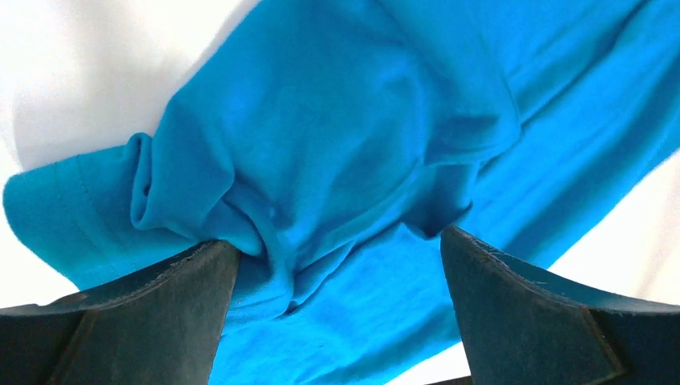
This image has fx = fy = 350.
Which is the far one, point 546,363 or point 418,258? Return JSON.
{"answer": "point 418,258"}
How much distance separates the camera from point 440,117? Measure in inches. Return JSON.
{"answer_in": 6.1}
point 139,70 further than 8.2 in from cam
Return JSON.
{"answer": false}
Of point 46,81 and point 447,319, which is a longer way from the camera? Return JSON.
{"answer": "point 447,319"}
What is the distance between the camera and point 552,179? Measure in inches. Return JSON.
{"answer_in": 8.0}
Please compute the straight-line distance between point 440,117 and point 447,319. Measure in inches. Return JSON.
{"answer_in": 5.4}
